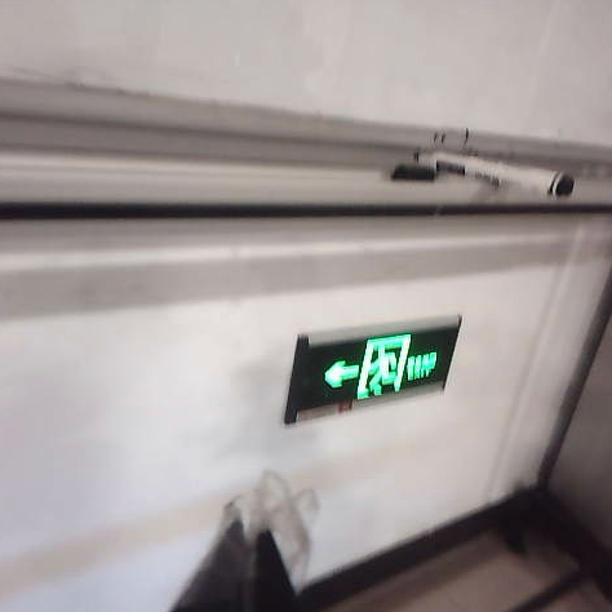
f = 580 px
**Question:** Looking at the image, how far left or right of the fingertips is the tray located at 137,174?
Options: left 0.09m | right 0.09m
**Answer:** left 0.09m

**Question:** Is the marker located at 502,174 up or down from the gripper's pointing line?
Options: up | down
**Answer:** down

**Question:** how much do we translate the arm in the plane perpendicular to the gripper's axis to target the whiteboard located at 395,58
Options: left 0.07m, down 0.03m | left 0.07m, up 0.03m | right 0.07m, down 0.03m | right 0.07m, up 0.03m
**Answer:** right 0.07m, up 0.03m

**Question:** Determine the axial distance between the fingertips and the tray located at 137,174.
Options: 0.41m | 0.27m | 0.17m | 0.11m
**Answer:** 0.27m

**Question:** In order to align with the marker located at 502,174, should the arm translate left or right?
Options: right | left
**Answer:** right

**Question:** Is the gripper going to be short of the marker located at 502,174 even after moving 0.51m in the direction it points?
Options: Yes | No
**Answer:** No

